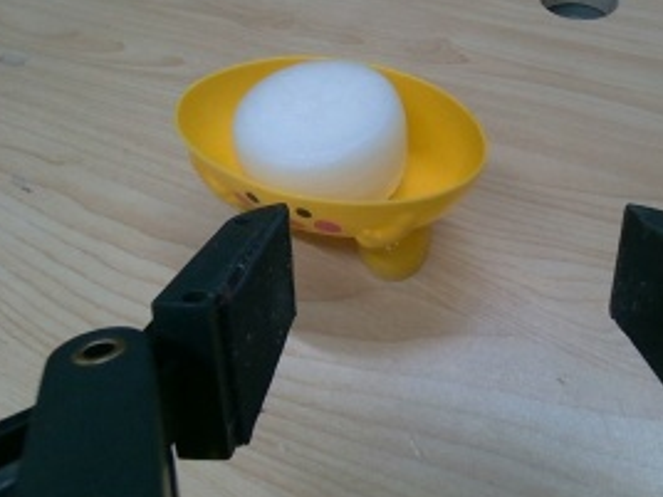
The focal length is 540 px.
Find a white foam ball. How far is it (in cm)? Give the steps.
Position in the image: (320, 132)
Edge pixels: (233, 129), (404, 129)
Apparent size = 404 − 233 = 171 px
Actual size ≈ 6.2 cm
Depth = focal length × actual size / apparent size = 540 × 6.2 / 171 = 19.6 cm
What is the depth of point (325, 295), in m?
0.22
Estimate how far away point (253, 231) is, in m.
0.09
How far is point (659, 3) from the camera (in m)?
0.34
